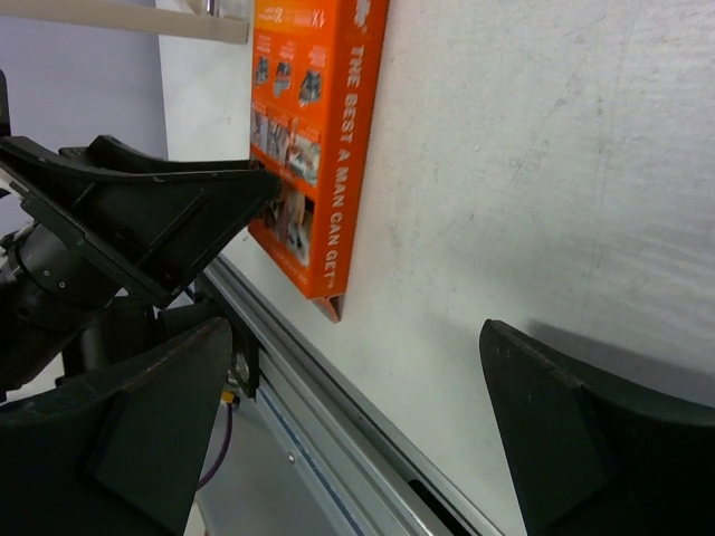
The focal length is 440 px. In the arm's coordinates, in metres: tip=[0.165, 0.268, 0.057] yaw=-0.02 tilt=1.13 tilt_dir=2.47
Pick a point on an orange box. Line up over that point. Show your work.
Orange box: at (316, 47)
Spot straight below the gripper: (463, 294)
Offset right in the image ≈ -0.074 m
Offset up in the image ≈ 0.099 m
Image right, in the arm's axes = (cos(yaw), sin(yaw)) = (cos(-0.02), sin(-0.02)) = (1.000, -0.020)
Image up, in the arm's axes = (-sin(yaw), cos(yaw)) = (0.020, 1.000)
Move = offset right * image right + offset up * image up = -0.074 * (1.000, -0.020) + 0.099 * (0.020, 1.000) = (-0.072, 0.100) m
Goal = tip + move = (0.165, 0.268) + (-0.072, 0.100) = (0.093, 0.368) m
Distance to move = sqrt((-0.072)^2 + 0.100^2) = 0.123 m
Lined up to begin with (within 0.02 m)? 0.123 >= 0.02, so no
